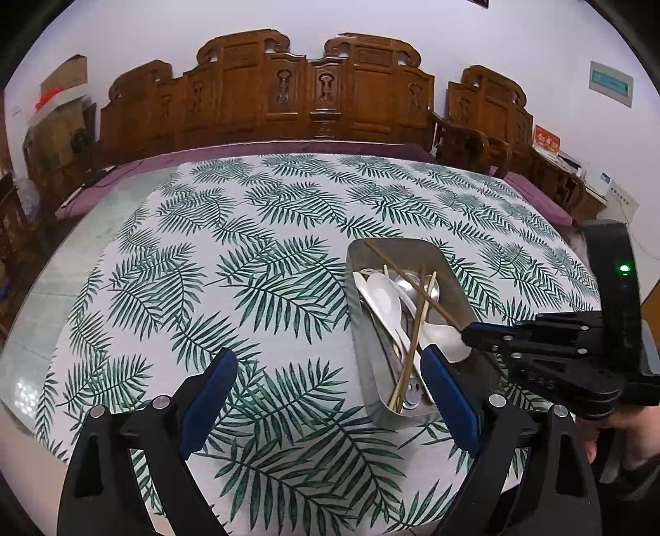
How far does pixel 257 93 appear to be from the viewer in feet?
3.379

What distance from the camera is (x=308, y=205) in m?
0.461

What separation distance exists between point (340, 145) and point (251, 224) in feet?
3.014

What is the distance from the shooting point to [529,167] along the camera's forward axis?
1197 mm

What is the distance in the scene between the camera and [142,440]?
0.167 feet

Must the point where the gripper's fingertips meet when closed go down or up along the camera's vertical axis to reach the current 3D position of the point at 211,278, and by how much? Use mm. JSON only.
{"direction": "up", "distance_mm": 38}

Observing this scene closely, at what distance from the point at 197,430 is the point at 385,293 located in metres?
0.238

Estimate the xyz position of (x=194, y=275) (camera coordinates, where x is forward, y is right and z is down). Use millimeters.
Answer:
(320, -189, -7)

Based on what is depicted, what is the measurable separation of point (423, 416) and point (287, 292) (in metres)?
0.209

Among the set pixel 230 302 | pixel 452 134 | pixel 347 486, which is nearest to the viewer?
pixel 347 486

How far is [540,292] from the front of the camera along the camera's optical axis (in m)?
0.336

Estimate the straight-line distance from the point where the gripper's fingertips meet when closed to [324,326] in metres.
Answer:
0.148

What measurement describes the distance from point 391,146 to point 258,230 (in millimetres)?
1075

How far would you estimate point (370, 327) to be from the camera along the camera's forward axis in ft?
0.903

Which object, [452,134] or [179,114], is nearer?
[452,134]

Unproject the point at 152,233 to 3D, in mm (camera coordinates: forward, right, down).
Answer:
(387, -332, -88)

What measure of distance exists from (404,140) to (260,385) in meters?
1.396

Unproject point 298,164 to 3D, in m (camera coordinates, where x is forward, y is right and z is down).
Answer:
(0.610, -0.083, -0.302)

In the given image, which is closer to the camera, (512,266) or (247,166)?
(512,266)

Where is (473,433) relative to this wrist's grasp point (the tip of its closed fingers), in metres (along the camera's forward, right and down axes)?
(-0.066, 0.049, 0.017)

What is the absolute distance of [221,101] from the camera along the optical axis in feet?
3.365

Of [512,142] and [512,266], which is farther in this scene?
[512,142]

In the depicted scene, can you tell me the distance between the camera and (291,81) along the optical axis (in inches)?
39.91

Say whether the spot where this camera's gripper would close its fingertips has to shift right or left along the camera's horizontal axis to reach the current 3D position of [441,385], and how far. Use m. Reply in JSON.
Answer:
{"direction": "right", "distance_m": 0.048}

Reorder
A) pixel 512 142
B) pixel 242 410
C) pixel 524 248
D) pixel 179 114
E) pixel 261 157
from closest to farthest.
pixel 242 410
pixel 524 248
pixel 261 157
pixel 179 114
pixel 512 142

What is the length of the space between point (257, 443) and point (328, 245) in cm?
28.3

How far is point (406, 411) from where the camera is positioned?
20.8cm
